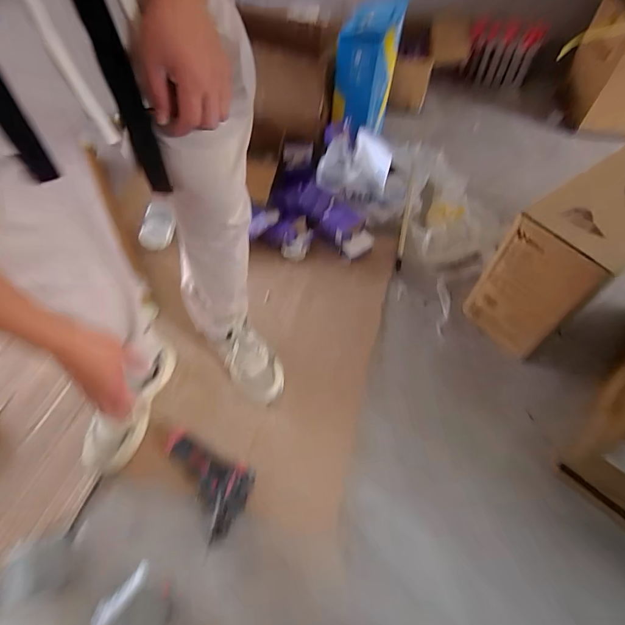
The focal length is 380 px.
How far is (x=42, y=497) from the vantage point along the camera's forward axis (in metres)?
0.77

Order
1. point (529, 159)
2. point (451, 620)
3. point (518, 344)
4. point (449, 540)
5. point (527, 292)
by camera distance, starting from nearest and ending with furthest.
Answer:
point (451, 620), point (449, 540), point (527, 292), point (518, 344), point (529, 159)

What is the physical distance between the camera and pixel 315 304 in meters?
1.08

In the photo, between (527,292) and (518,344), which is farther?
(518,344)

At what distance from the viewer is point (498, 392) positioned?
93.3 cm

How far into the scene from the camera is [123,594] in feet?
2.19

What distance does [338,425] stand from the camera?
85.4cm

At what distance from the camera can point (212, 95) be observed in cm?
43.9

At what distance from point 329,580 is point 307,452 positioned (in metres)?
0.23

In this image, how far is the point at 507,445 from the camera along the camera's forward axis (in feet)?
2.84

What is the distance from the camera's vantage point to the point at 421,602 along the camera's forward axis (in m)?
0.69

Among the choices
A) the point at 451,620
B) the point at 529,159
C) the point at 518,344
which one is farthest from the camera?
the point at 529,159

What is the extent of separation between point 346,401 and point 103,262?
1.888ft

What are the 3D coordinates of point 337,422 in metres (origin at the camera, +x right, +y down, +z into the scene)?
(0.055, 0.247, 0.858)

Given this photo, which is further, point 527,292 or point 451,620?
point 527,292

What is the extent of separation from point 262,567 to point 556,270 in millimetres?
824

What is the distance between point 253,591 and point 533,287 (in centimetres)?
83.8

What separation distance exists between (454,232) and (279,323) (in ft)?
2.13

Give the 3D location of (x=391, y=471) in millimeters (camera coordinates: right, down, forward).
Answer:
(166, 335, 806)

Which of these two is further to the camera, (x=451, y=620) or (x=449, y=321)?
(x=449, y=321)

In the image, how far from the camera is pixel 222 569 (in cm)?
72.0

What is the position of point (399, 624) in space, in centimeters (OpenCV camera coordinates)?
(15.2, 54.2, 66.4)

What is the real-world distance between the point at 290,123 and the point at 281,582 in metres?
1.26
